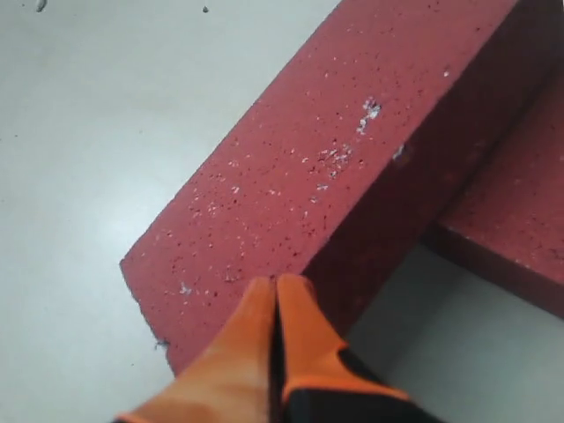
The camera sees pixel 40,282 at a depth of 0.310 m.
Subtracting the depth of pixel 338,358 from that of pixel 83,189 gives 0.253 m.
The distance between the lens and pixel 87,279 is 0.300 m.
